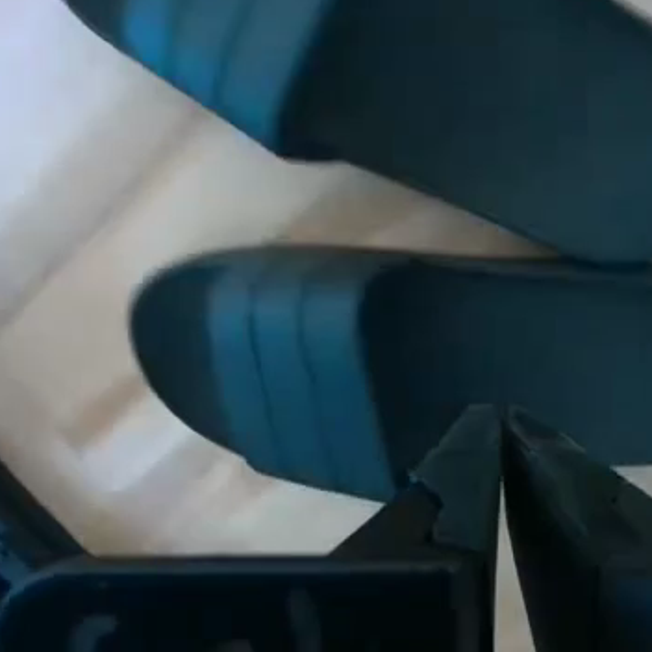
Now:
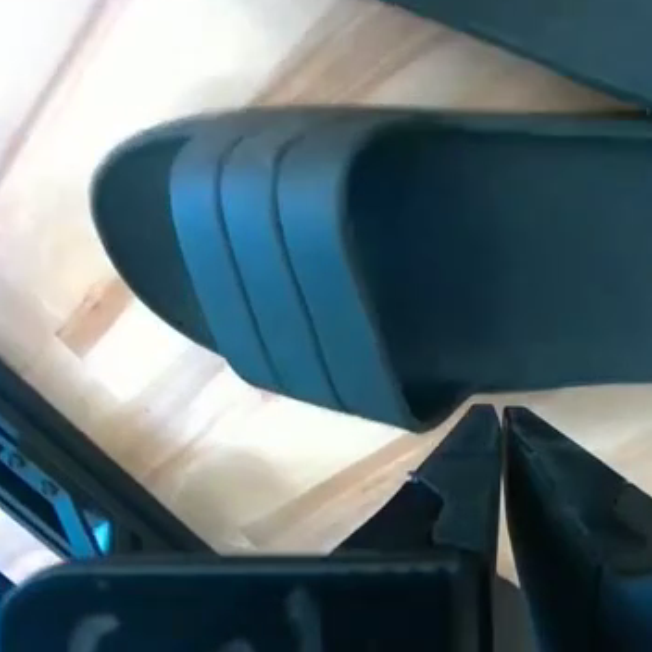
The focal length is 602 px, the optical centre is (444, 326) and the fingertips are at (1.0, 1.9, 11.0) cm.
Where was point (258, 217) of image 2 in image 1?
[285, 329]
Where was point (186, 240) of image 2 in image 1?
[218, 347]
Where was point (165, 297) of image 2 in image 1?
[178, 398]
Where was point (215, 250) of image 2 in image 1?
[244, 356]
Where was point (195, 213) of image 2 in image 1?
[230, 326]
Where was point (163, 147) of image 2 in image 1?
[201, 273]
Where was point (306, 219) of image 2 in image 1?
[326, 332]
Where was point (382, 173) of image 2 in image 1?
[385, 299]
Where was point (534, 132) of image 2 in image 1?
[494, 272]
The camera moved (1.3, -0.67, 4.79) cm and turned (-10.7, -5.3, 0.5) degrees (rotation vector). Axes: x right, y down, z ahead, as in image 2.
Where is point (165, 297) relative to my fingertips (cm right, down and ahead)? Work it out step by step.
In image 1: (178, 398)
Lens distortion: small
Corrected for the turn = (178, 398) rotated by (10.7, 5.3, -0.5) degrees = (243, 287)
Shift in x = 243 - 165 = 78 px
Pixels from centre = 243 - 444 = -201 px
Depth = (focal length · move right - pixels from centre · move ahead) / shift = (602 · 1.3 - (-201) · 4.79) / 78 = (782.6 - (-962.79)) / 78 = 1745.39 / 78 = 22.4 cm
Right of the camera = (x - centre x) · depth / focal length = (165 - 444) · 22.4 / 602 = -10.4 cm
Down from the camera = (y - centre y) · depth / focal length = (297 - 326) · 22.4 / 602 = -1.1 cm
Offset = (right, down, depth) - fingertips = (-10.4, -1.1, 22.4) - (1.0, 1.9, 11.0) = (-11.4, -3.0, 11.4) cm
Between the fingers? no
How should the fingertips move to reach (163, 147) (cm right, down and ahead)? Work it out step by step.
In image 1: (201, 273)
Lens distortion: small
Corrected for the turn = (201, 273) rotated by (10.7, 5.3, -0.5) degrees = (256, 162)
Shift in x = 256 - 163 = 93 px
Pixels from centre = 256 - 444 = -188 px
Depth = (focal length · move right - pixels from centre · move ahead) / shift = (602 · 1.3 - (-188) · 4.79) / 93 = (782.6 - (-900.52)) / 93 = 1683.12 / 93 = 18.1 cm
Right of the camera = (x - centre x) · depth / focal length = (163 - 444) · 18.1 / 602 = -8.4 cm
Down from the camera = (y - centre y) · depth / focal length = (147 - 326) · 18.1 / 602 = -5.4 cm
Offset = (right, down, depth) - fingertips = (-8.4, -5.4, 18.1) - (1.0, 1.9, 11.0) = (-9.4, -7.3, 7.1) cm
Between the fingers? no
